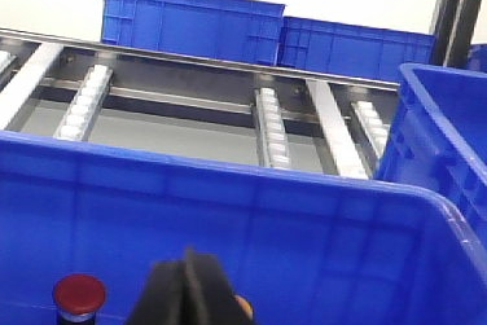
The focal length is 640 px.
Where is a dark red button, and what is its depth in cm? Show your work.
Position in the image: (79, 294)
Edges: (53, 293), (105, 293)
Apparent span = 105 - 53 = 52 px
Physical span ~ 3.7 cm
Distance = focal length * physical span / apparent span = 640 * 3.7 / 52 = 45.5 cm
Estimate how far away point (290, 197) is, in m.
0.490
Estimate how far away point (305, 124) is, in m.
1.141
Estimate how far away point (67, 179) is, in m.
0.495
